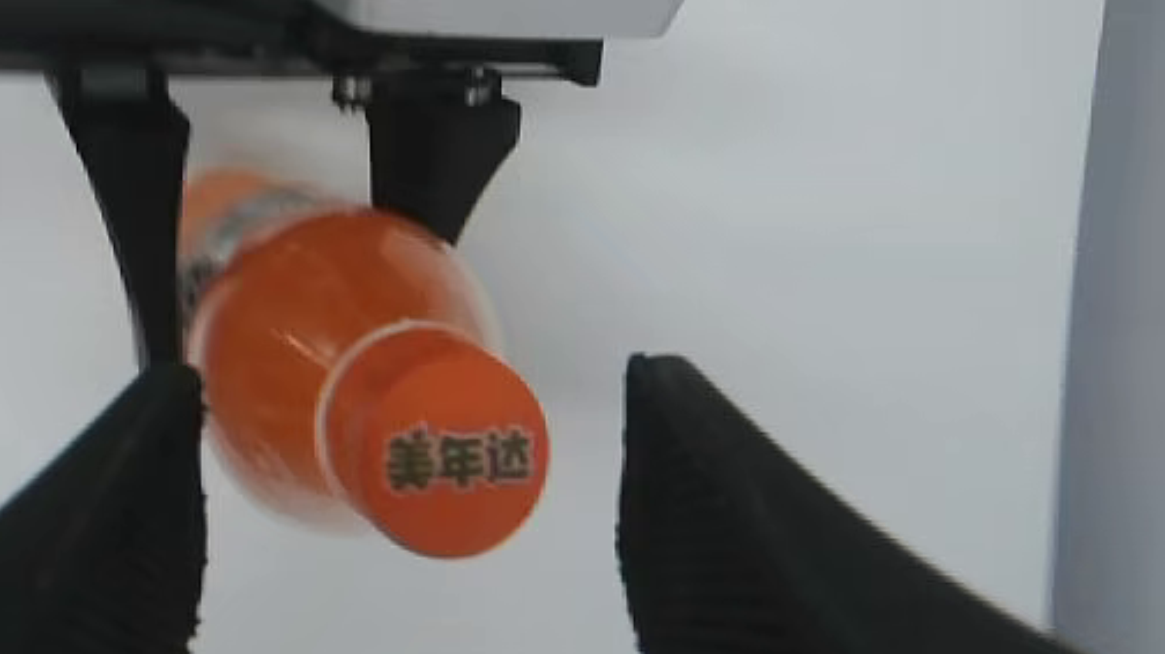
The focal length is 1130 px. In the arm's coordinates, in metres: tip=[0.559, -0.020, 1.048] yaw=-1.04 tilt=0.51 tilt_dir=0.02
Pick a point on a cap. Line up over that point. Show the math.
Cap: at (442, 447)
Spot straight below the gripper: (331, 389)
Offset right in the image ~ 0.013 m
Offset up in the image ~ -0.007 m
Image right, in the arm's axes = (cos(yaw), sin(yaw)) = (cos(-1.04), sin(-1.04)) = (0.506, -0.862)
Image up, in the arm's axes = (-sin(yaw), cos(yaw)) = (0.862, 0.506)
Move = offset right * image right + offset up * image up = 0.013 * (0.506, -0.862) + (-0.007) * (0.862, 0.506) = (0.001, -0.015) m
New position = tip + move = (0.559, -0.020) + (0.001, -0.015) = (0.560, -0.035) m
Length of the move = sqrt(0.001**2 + (-0.015)**2) = 0.015 m
Lined up before moving (within 0.02 m)? 0.015 < 0.02, so yes
